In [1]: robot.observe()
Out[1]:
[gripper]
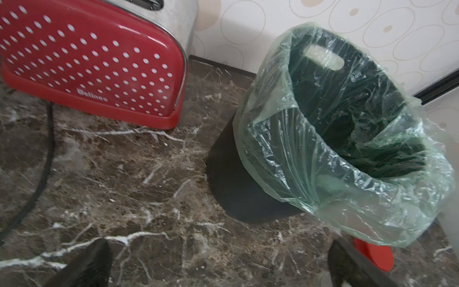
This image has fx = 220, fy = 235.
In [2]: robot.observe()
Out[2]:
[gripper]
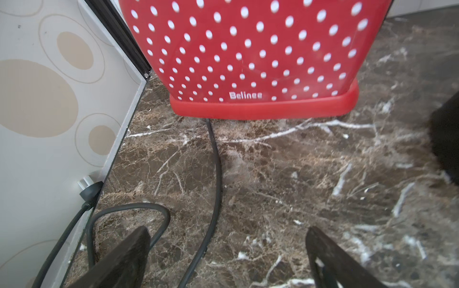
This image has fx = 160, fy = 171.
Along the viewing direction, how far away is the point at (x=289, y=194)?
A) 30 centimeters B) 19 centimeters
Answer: B
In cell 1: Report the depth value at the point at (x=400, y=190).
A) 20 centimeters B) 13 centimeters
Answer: A
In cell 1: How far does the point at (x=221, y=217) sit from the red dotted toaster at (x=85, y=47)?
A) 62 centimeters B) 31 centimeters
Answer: B
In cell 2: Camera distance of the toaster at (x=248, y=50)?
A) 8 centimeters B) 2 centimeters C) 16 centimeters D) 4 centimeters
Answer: C
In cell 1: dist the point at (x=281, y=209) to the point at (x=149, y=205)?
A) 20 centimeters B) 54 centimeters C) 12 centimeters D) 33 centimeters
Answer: A
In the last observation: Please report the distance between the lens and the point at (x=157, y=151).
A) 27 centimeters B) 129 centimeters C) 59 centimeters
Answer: A
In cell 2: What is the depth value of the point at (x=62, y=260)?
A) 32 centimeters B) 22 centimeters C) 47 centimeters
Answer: B
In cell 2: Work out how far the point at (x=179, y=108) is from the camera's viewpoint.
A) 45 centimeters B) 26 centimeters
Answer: B
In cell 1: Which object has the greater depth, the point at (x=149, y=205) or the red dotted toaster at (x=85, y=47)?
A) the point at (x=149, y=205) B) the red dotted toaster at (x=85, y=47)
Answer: A
